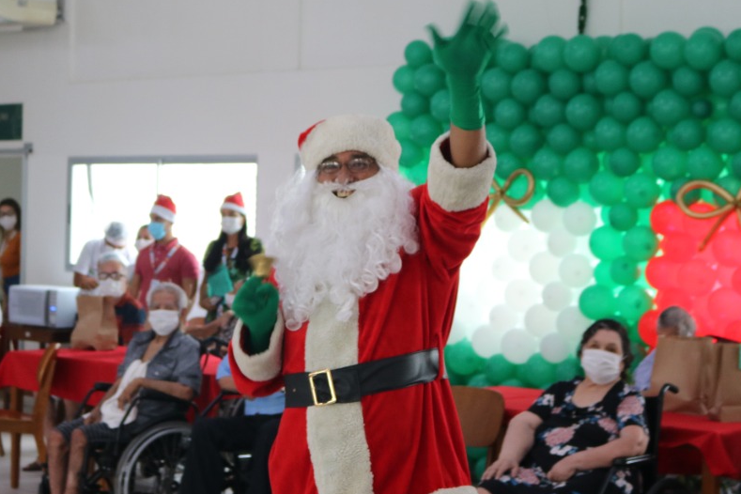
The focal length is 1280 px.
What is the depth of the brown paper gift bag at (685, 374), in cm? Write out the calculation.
Edges: (680, 337), (680, 412)
Physical size ≈ 28.5 cm
Size in the image = 412 − 337 = 75 px
Depth = focal length × physical size / size in the image = 1280 × 28.5 / 75 = 486.4 cm
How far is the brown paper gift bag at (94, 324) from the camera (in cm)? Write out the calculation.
Edges: (87, 292), (87, 349)
Physical size ≈ 30.6 cm
Size in the image = 349 − 292 = 57 px
Depth = focal length × physical size / size in the image = 1280 × 30.6 / 57 = 687.2 cm
